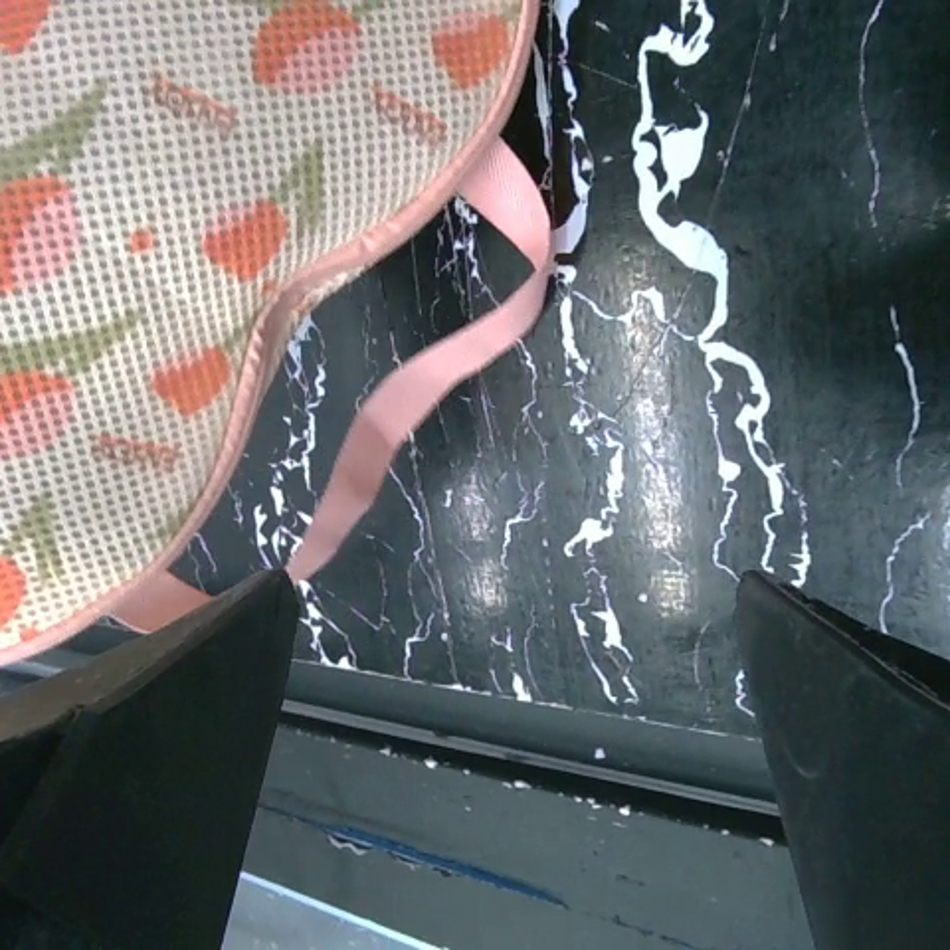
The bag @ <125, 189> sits 14.3cm from the gripper's fingertips.
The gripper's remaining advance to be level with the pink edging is 11.1cm.
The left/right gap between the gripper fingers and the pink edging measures 4.2cm to the left.
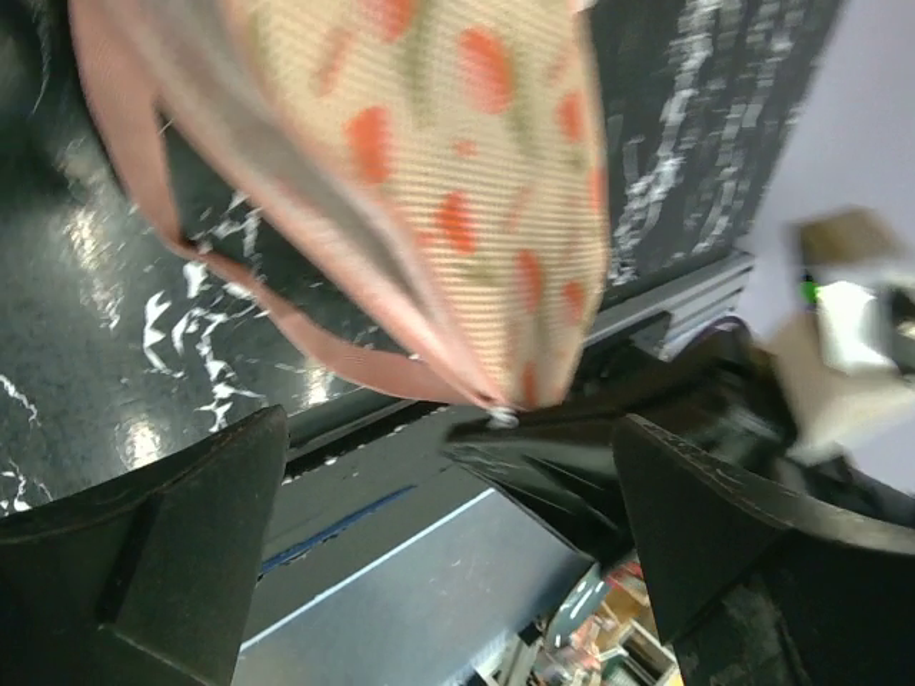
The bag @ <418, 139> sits 9.0cm from the gripper's fingertips.
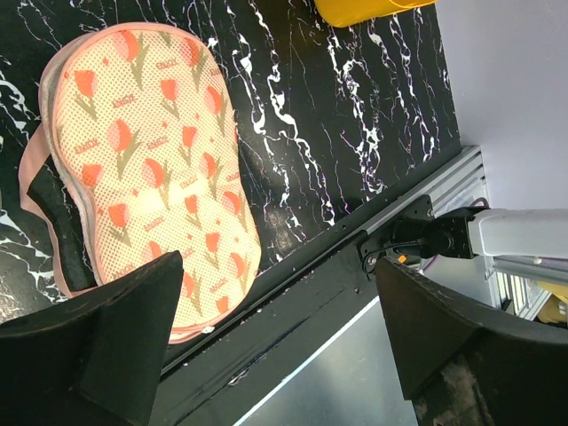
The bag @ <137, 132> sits 25.6cm from the gripper's fingertips.
